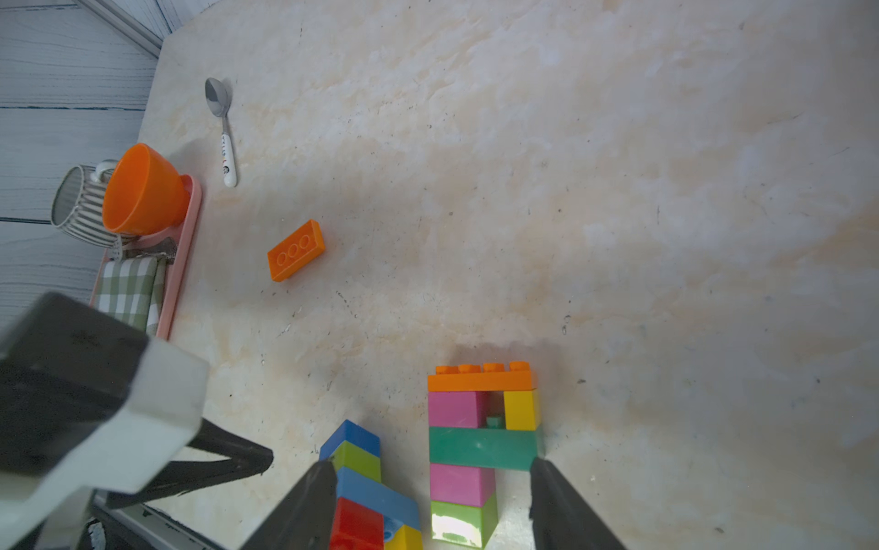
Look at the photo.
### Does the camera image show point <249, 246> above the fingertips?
yes

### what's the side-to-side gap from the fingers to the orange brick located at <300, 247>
left 130 millimetres

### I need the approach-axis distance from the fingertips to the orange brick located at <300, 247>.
about 217 millimetres

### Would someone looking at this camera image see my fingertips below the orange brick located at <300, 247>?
yes

